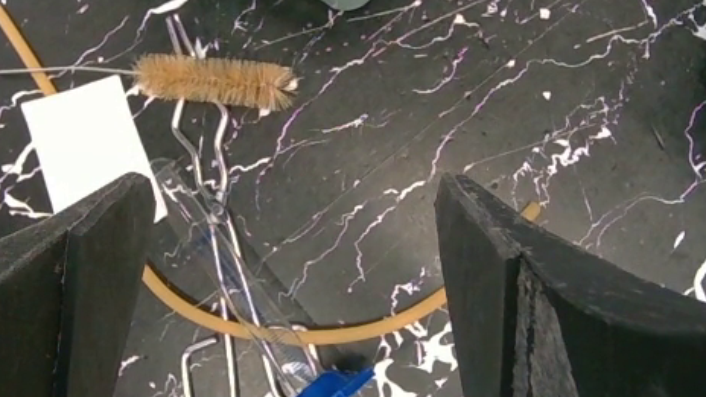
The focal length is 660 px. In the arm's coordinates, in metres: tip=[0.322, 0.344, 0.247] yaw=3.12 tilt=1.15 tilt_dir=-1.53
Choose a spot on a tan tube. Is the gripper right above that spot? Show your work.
Tan tube: pixel (318, 333)
Going straight down, the gripper lands at: (367, 248)
Gap right in the image ~ -0.027 m
Gap up in the image ~ -0.045 m
Image right, in the arm's axes = (cos(yaw), sin(yaw)) = (cos(3.12), sin(3.12)) = (-1.000, 0.022)
Image up, in the arm's axes = (-sin(yaw), cos(yaw)) = (-0.022, -1.000)
Move = gap right * image right + gap up * image up = -0.027 * (-1.000, 0.022) + (-0.045) * (-0.022, -1.000) = (0.028, 0.044) m
New position = tip + move = (0.322, 0.344) + (0.028, 0.044) = (0.350, 0.388) m
Length of the move = sqrt(0.028**2 + 0.044**2) = 0.052 m
Lined up (within 0.02 m)? 0.052 >= 0.02, so no
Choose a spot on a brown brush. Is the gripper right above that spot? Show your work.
Brown brush: pixel (219, 82)
Going straight down, the gripper lands at: (367, 248)
Gap right in the image ~ -0.079 m
Gap up in the image ~ 0.093 m
Image right, in the arm's axes = (cos(yaw), sin(yaw)) = (cos(3.12), sin(3.12)) = (-1.000, 0.022)
Image up, in the arm's axes = (-sin(yaw), cos(yaw)) = (-0.022, -1.000)
Move = gap right * image right + gap up * image up = -0.079 * (-1.000, 0.022) + 0.093 * (-0.022, -1.000) = (0.077, -0.095) m
New position = tip + move = (0.322, 0.344) + (0.077, -0.095) = (0.399, 0.249) m
Length of the move = sqrt(0.077**2 + (-0.095)**2) = 0.122 m
Lined up (within 0.02 m)? 0.122 >= 0.02, so no
